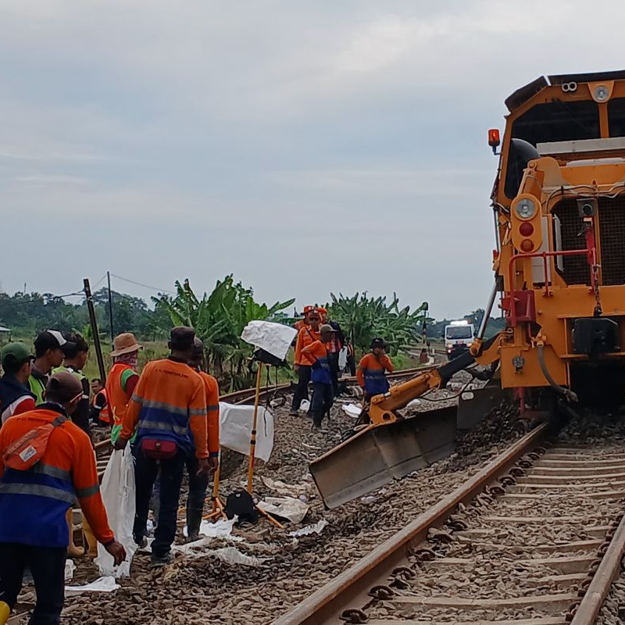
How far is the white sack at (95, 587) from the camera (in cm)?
652.0
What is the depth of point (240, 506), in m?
9.14
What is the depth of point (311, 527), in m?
8.68
